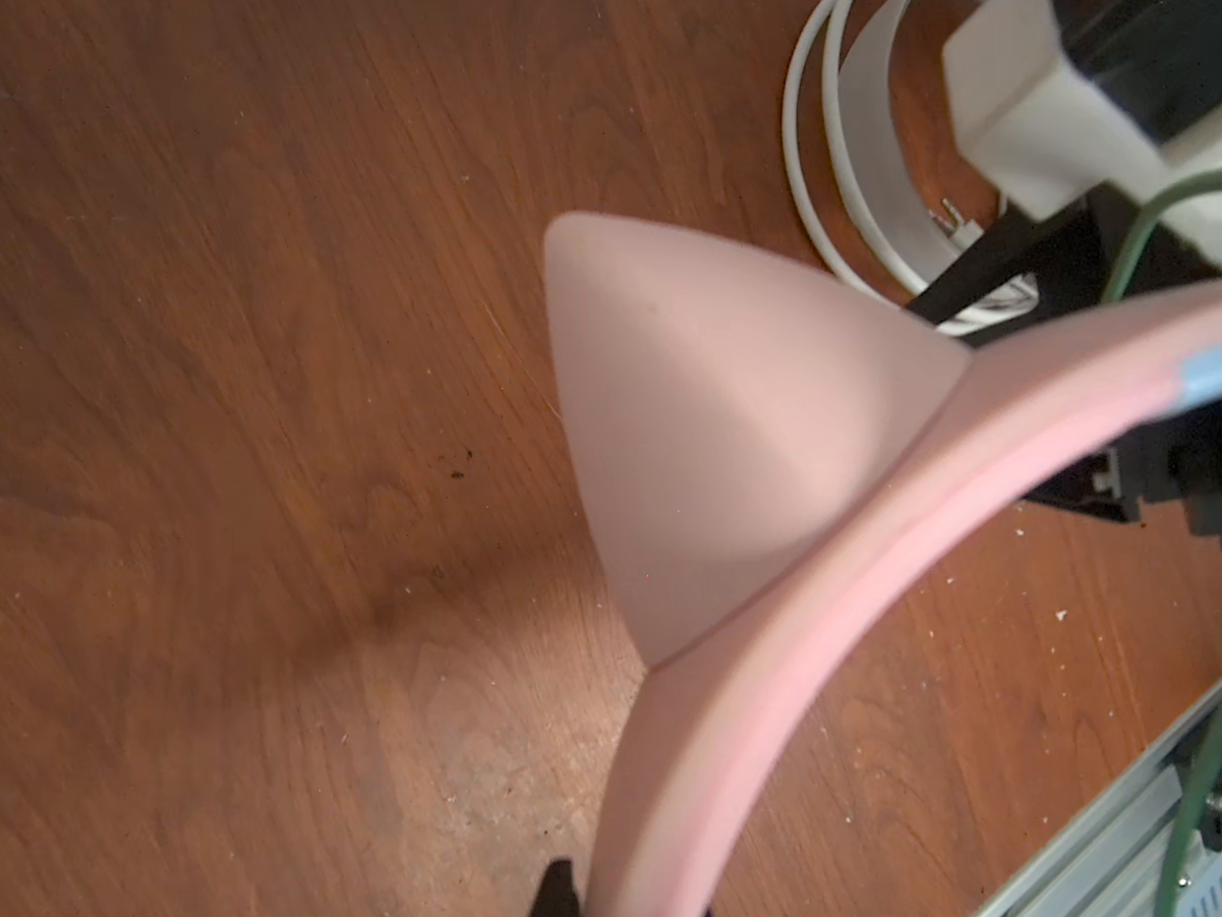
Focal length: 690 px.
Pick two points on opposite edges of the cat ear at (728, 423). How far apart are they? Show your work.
Actual size ≈ 4.4 cm
Edge pixels: (548, 232), (827, 528)
Size in pixels = sqrt((827 - 548)^2 + (528 - 232)^2) = 407 px
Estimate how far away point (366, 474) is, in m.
0.244
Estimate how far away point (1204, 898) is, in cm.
43.6
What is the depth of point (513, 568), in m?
0.265
